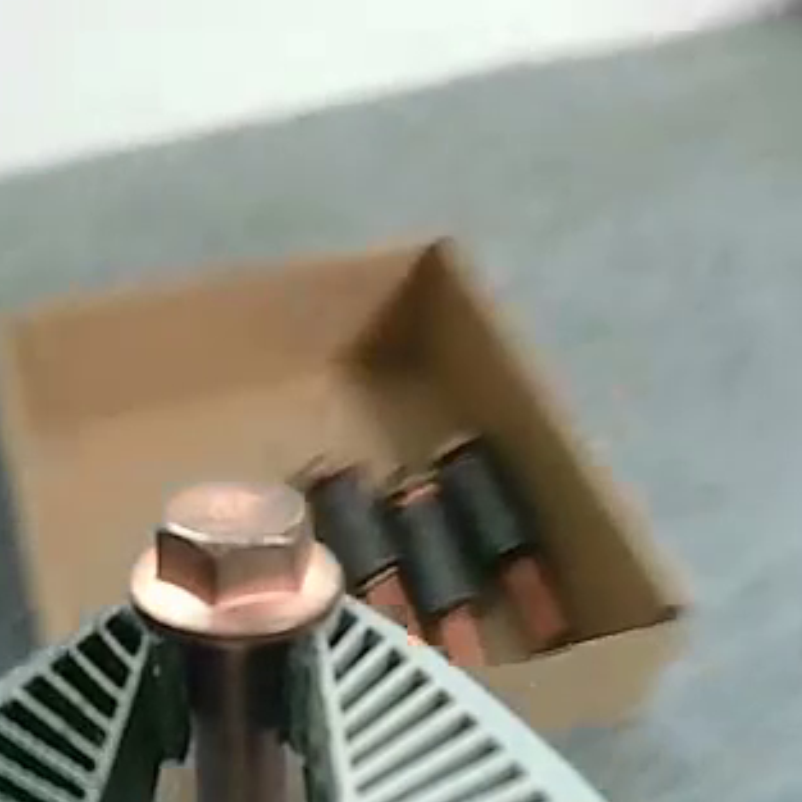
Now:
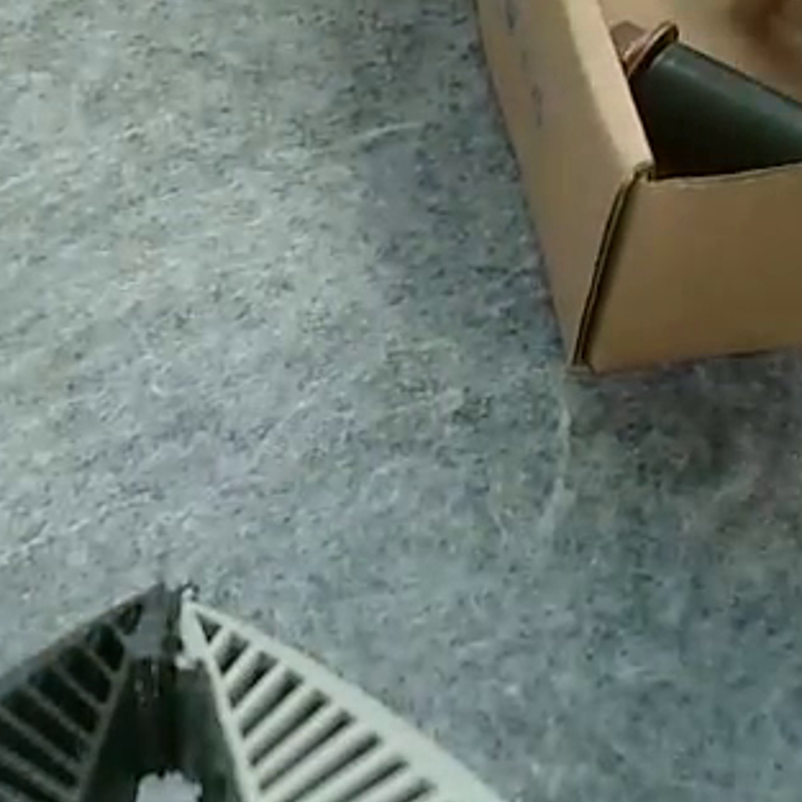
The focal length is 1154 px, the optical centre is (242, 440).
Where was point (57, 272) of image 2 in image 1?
out of view
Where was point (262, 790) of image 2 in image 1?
on the gripper
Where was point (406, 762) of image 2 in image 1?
on the gripper
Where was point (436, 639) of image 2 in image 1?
out of view
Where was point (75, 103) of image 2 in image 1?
out of view
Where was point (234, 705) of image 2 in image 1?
on the gripper
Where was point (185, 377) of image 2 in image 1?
out of view
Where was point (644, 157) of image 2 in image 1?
hidden
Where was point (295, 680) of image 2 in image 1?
on the gripper
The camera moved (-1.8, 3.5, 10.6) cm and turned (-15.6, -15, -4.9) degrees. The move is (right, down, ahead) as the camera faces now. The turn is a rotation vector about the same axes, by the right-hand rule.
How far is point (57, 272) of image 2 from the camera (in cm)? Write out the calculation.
In image 1: out of view, so can't triangulate
Depth: about 22.0 cm
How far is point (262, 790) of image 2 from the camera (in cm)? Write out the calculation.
In image 1: it moves with the camera, so can't triangulate
Depth: about 9.7 cm
